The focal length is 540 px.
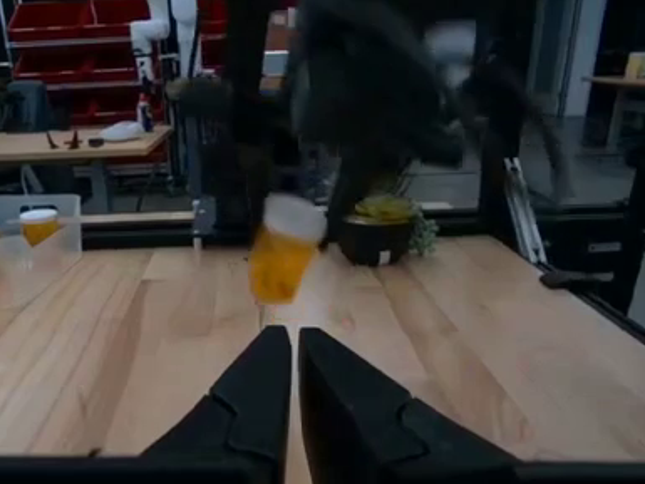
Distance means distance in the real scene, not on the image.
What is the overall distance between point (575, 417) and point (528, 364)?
0.07 meters

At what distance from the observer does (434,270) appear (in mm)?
667

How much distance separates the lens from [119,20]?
3367mm

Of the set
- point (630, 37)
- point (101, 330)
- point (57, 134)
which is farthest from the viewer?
point (630, 37)

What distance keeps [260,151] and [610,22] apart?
5415 millimetres

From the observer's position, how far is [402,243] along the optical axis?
2.213 ft

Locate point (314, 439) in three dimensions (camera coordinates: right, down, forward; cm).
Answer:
(-0.2, 3.3, 8.9)

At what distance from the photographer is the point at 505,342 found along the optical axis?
50.4 centimetres

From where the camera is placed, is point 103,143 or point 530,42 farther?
point 103,143

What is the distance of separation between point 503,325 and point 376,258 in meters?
0.18

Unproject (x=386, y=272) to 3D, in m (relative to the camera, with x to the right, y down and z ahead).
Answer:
(0.073, 0.036, 0.659)

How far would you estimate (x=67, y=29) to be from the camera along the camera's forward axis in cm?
331.2

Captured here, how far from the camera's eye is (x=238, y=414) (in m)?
0.07

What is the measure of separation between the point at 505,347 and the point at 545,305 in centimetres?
11.1

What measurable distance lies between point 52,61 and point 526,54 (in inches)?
135.68

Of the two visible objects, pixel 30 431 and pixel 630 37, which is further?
pixel 630 37

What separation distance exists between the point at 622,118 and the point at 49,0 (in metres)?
4.18

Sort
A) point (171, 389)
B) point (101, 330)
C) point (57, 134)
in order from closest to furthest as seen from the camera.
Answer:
point (171, 389) → point (101, 330) → point (57, 134)

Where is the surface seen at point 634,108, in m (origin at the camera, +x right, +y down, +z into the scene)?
(2.213, -0.956, 4.219)

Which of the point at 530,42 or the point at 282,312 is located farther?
the point at 530,42

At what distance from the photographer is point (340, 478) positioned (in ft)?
0.25

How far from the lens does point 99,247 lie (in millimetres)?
731

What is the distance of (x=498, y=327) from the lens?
0.53 m
